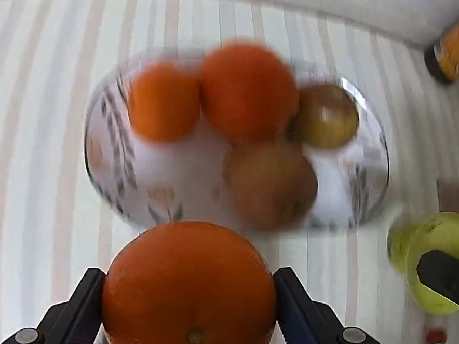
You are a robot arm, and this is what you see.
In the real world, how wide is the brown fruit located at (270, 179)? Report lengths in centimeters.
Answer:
6.0 centimeters
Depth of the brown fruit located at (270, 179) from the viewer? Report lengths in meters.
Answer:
0.202 meters
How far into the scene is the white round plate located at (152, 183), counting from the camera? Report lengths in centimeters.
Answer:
25.6 centimeters
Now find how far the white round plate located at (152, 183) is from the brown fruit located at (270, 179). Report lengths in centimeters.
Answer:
9.8 centimeters
